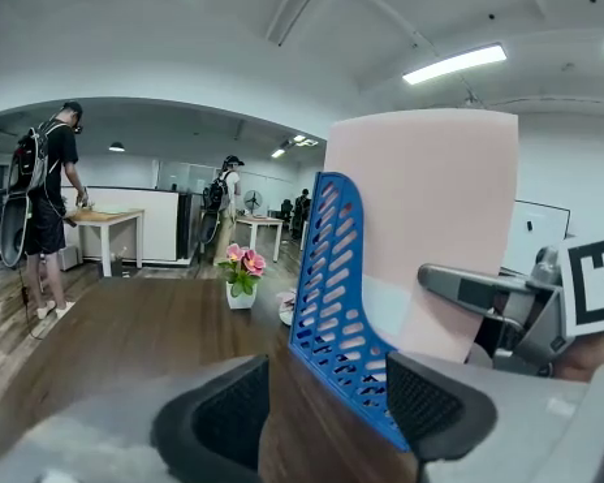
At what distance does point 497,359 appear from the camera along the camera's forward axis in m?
0.101

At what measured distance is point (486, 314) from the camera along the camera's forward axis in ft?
0.359

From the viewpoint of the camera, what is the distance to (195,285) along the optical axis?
0.510m

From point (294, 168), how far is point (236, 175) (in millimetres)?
3429

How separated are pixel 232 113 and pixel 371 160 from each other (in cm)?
284.9

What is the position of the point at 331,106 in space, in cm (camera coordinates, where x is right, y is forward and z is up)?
(40.6, 272.5, 211.7)

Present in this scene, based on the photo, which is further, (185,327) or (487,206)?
(185,327)

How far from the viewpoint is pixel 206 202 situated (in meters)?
2.631

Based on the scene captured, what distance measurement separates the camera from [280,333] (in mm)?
363

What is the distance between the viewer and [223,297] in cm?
47.1

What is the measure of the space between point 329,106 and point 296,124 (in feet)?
2.196

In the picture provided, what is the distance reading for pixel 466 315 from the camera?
0.137m

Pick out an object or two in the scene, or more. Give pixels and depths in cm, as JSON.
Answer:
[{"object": "holder", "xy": [333, 294], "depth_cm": 26.5}]

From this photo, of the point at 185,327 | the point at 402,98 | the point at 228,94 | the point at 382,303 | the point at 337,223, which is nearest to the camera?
the point at 382,303

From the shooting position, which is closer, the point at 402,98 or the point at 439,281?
the point at 439,281

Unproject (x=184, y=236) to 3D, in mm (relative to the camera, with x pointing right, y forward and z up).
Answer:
(-1579, 2475, 86)

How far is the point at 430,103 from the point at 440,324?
3.837 m

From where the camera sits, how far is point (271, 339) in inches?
13.54
